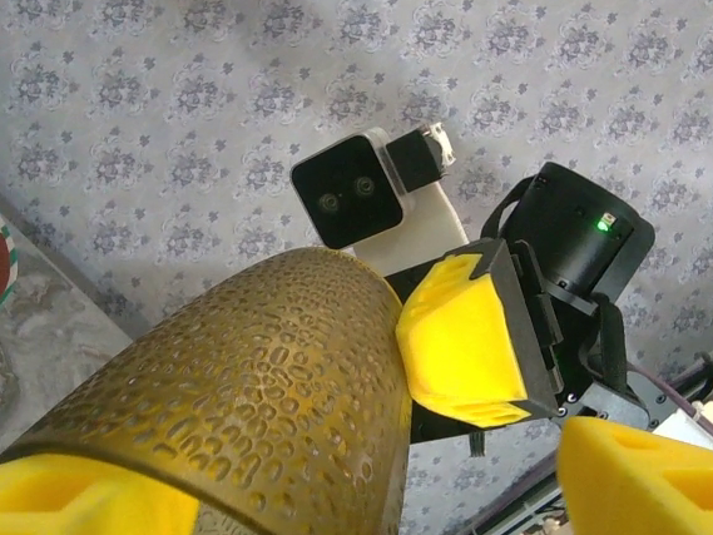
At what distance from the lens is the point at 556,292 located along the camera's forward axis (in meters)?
0.247

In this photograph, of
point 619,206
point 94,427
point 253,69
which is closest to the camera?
point 94,427

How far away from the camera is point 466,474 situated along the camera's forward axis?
725 millimetres

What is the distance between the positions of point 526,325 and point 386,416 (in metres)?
0.064

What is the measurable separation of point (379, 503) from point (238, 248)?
0.553 m

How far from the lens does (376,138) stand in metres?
0.200

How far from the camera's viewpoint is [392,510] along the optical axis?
0.093 metres

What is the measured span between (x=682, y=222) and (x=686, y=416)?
1.399ft

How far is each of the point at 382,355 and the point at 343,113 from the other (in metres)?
0.511

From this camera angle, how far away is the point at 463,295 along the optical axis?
0.125 metres

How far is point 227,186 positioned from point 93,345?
22.7cm

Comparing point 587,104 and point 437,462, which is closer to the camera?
point 587,104

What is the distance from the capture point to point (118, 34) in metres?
0.544

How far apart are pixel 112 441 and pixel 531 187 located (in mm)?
229

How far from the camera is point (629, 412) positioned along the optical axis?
25.7 centimetres

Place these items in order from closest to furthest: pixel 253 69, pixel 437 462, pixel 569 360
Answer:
1. pixel 569 360
2. pixel 253 69
3. pixel 437 462

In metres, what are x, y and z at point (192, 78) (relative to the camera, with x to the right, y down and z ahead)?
(-0.186, -0.215, 0.560)

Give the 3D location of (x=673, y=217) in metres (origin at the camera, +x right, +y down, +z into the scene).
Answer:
(0.423, -0.067, 0.634)

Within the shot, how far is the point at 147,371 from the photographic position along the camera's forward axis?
83 millimetres

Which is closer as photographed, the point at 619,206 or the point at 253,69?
the point at 619,206

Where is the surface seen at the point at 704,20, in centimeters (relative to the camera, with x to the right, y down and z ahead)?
(42.0, -29.8, 56.7)

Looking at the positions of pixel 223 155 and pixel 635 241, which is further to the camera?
pixel 223 155

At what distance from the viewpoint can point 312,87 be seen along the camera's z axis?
56.9 centimetres
